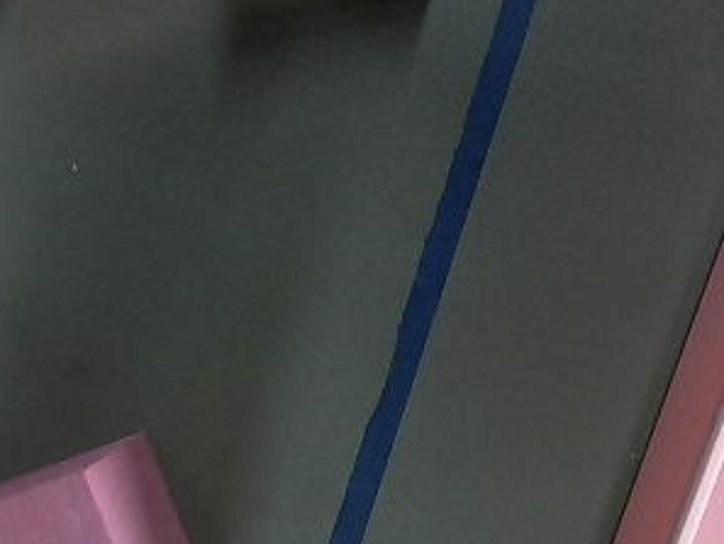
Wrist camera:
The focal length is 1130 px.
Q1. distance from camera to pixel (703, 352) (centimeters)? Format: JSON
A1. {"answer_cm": 31.4}

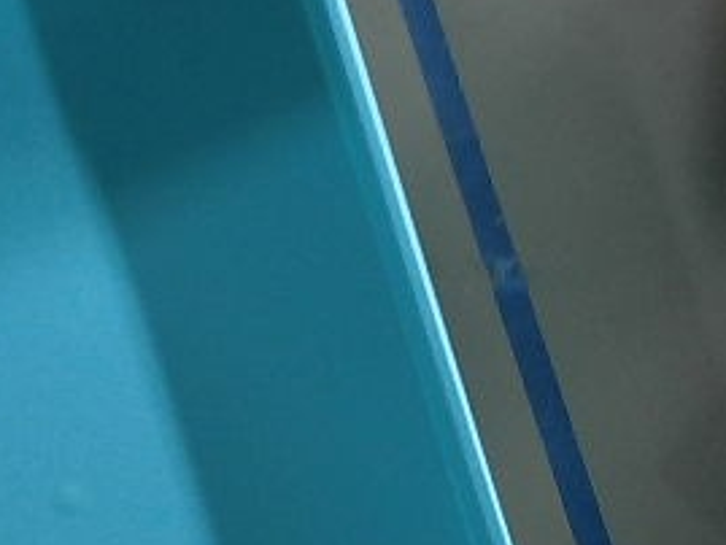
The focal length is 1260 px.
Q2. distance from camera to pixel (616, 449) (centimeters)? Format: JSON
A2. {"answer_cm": 37.3}

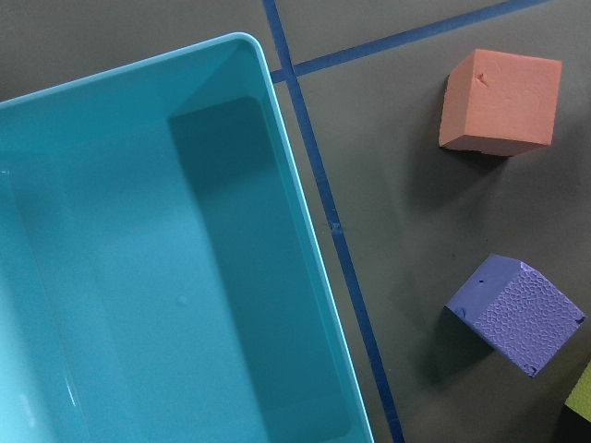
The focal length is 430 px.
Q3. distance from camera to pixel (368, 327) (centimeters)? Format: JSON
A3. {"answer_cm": 36.9}

